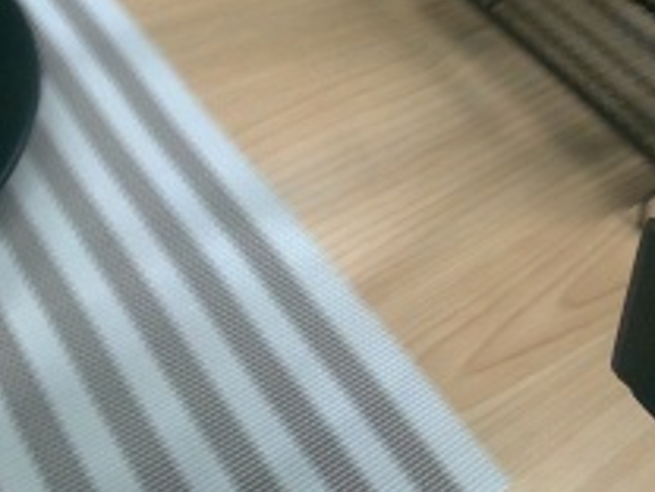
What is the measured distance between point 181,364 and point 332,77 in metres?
0.149

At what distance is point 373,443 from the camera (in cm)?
21.4

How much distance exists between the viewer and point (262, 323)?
0.227 metres

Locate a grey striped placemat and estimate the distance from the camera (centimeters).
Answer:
(203, 376), 21.2 centimeters

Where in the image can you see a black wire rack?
[643,17]

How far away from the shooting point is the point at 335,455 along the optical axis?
209mm

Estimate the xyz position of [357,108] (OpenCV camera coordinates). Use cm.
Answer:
(1.2, -5.8, 29.2)

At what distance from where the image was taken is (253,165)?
26.3cm

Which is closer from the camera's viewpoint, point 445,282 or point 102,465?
point 102,465

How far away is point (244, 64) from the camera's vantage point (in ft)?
0.962

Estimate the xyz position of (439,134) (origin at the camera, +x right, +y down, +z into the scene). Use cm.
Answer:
(4.6, -4.7, 29.4)

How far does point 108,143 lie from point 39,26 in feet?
0.244

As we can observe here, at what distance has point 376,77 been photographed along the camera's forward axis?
306 millimetres

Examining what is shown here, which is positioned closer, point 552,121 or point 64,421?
point 64,421

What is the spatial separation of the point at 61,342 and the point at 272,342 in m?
0.067

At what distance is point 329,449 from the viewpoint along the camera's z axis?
0.209 meters

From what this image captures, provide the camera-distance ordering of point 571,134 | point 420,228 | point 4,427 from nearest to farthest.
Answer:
point 4,427
point 420,228
point 571,134

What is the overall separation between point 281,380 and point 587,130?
0.184m

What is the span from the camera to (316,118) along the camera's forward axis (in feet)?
0.931
